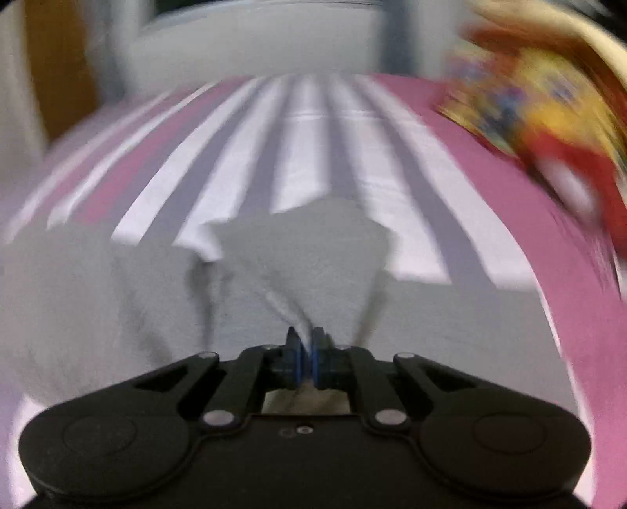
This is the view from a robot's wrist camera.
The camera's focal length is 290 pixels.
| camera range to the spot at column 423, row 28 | 131.2 centimetres |
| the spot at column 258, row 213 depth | 30.0 centimetres |
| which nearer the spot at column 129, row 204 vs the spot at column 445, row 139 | the spot at column 129, row 204 |
